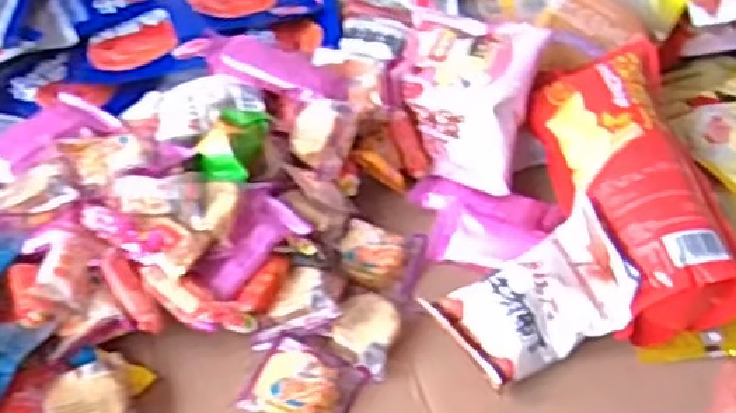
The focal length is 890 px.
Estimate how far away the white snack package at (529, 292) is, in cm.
50.7
